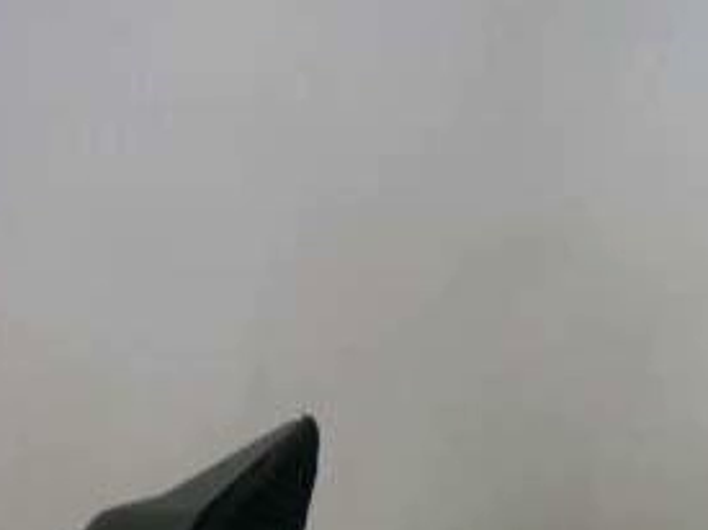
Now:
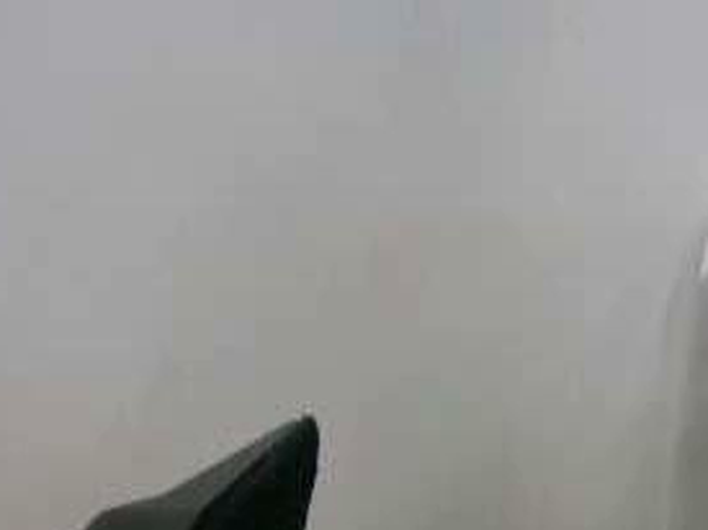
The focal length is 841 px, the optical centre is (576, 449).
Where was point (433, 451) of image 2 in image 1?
[519, 464]
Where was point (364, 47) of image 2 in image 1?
[458, 69]
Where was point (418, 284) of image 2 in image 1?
[507, 300]
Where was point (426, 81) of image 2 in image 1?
[517, 101]
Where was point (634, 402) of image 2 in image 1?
out of view
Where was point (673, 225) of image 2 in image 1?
out of view
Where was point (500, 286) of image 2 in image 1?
[587, 303]
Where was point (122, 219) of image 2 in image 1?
[225, 237]
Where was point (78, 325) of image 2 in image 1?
[183, 337]
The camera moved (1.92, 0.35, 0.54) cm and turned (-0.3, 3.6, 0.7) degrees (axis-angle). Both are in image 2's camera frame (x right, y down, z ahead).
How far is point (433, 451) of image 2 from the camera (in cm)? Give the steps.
Match in image 1: (519, 464)
Lens distortion: small
Corrected for the turn = (519, 464) rotated by (0.3, -3.6, -0.7) degrees = (466, 461)
Disparity in x = 466 − 433 = 33 px
Pixels from centre = 466 − 576 = -110 px
Depth = (focal length × move right − pixels from centre × move ahead) / disparity = (841 × 1.92 − (-110) × 0.54) / 33 = (1614.72 − (-59.4)) / 33 = 1674.12 / 33 = 50.7 cm
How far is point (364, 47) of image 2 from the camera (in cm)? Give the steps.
Match in image 1: (458, 69)
Lens distortion: small, but non-square pixels can throw off triangulation
Depth ≈ 47.0 cm
